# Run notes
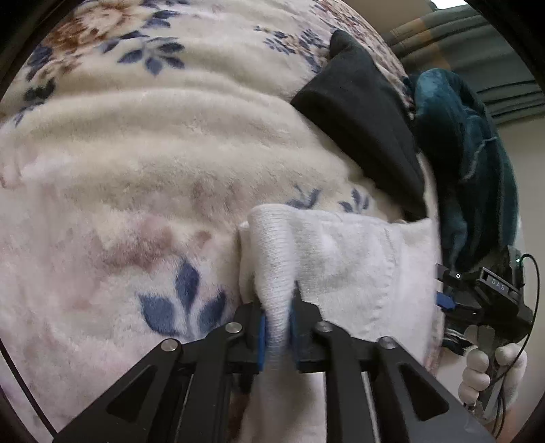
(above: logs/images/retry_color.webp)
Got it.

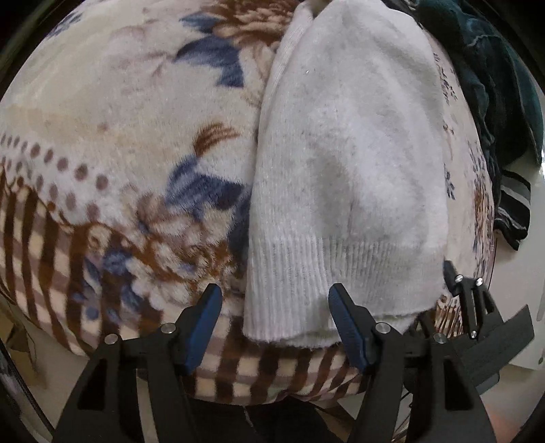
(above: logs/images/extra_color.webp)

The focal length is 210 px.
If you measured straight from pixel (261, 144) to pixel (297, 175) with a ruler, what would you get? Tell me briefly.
roughly 3.4 cm

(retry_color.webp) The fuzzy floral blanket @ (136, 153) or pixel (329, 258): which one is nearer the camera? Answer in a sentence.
The nearer one is the fuzzy floral blanket @ (136, 153).

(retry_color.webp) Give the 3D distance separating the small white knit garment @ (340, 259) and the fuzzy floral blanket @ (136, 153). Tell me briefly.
Approximately 13.5 cm.

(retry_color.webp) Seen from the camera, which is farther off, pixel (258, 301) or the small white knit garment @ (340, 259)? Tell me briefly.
The small white knit garment @ (340, 259), I'd say.

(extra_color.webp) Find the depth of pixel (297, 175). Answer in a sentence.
I'd estimate 13.5 cm.

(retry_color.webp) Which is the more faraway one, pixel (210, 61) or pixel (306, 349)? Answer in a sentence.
Pixel (210, 61) sits farther back.

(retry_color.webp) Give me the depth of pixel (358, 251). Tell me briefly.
Looks like 13.8 cm.

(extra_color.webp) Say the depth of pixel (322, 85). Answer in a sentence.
Its depth is about 14.3 cm.

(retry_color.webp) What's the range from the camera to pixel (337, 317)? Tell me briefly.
Roughly 12.5 cm.

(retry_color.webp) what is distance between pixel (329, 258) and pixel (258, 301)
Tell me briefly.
Approximately 5.2 cm.

